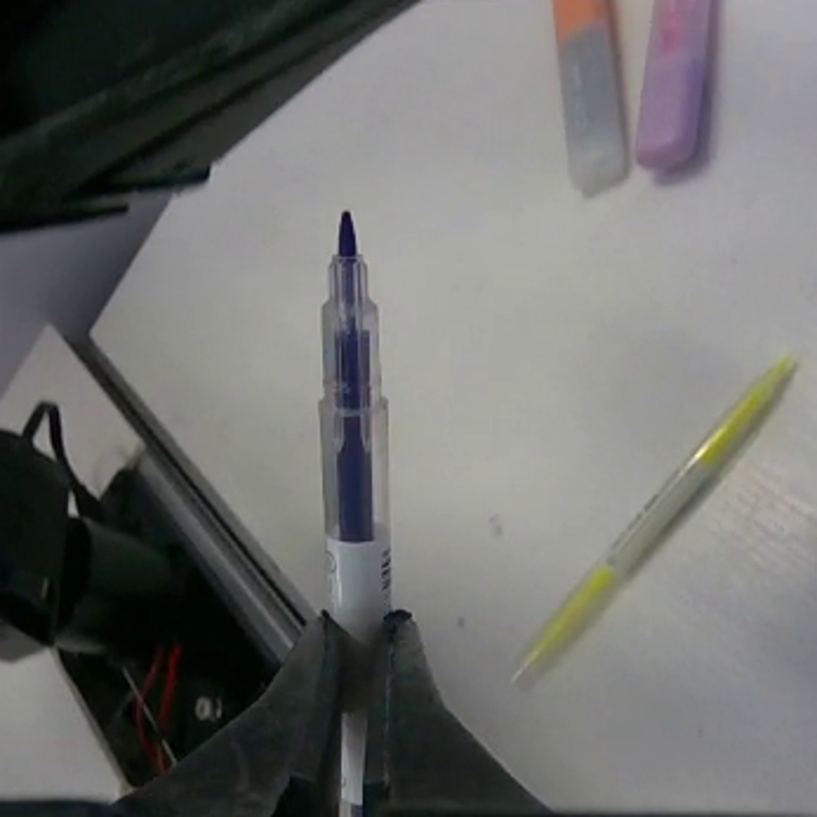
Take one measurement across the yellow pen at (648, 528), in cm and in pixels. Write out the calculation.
Actual span ≈ 14.6 cm
Opposite edges: (517, 682), (795, 358)
Span in the image = √((795 − 517)² + (682 − 358)²) = 427 px
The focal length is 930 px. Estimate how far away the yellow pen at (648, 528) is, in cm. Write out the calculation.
Distance from the camera = focal length × actual span ÷ span in the image = 930 × 14.6 ÷ 427 = 31.8 cm
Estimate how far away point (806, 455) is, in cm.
29.4
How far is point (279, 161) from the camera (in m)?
0.549
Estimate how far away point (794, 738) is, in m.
0.271
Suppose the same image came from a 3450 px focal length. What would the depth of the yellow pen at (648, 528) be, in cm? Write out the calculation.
Distance from the camera = focal length × actual span ÷ span in the image = 3450 × 14.6 ÷ 427 = 118.0 cm
